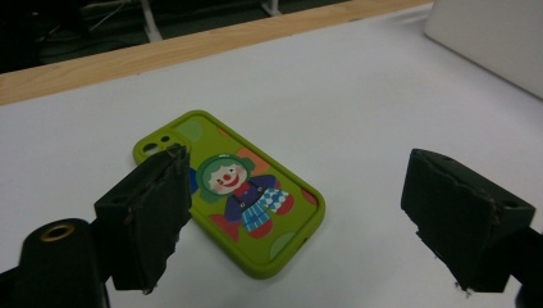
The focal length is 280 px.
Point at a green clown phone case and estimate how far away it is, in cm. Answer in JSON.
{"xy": [256, 209], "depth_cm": 19.6}
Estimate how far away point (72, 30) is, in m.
1.355
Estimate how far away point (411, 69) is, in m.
0.338
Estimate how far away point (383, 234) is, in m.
0.201
